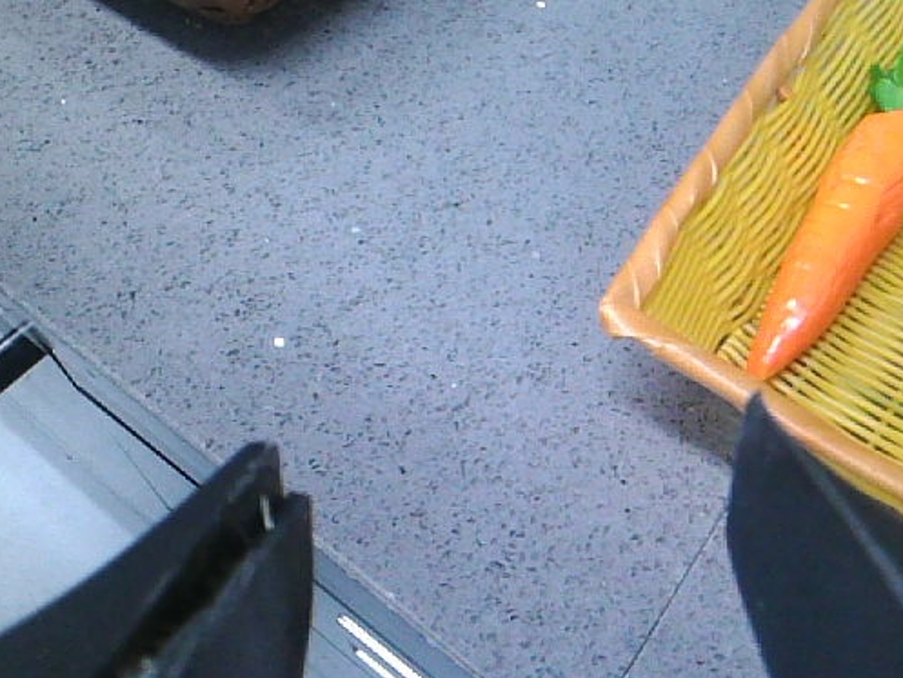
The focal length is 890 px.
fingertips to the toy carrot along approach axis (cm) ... 24.9
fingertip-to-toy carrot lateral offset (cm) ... right 14.6
